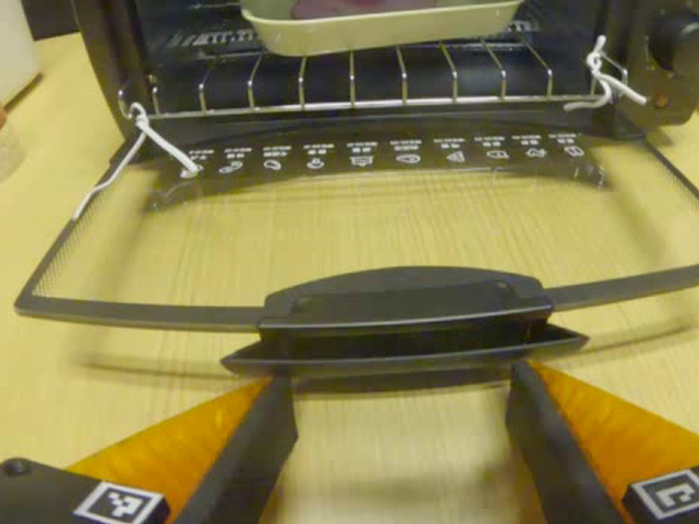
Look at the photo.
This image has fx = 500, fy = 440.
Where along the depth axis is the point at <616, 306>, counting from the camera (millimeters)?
196 mm.

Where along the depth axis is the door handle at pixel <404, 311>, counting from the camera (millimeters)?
148 mm.

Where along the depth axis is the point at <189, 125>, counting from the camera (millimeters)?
268 mm.

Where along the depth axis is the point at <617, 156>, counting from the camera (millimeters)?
255 mm.

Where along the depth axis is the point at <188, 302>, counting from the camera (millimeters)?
214 mm.

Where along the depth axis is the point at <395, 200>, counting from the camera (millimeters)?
252 mm.

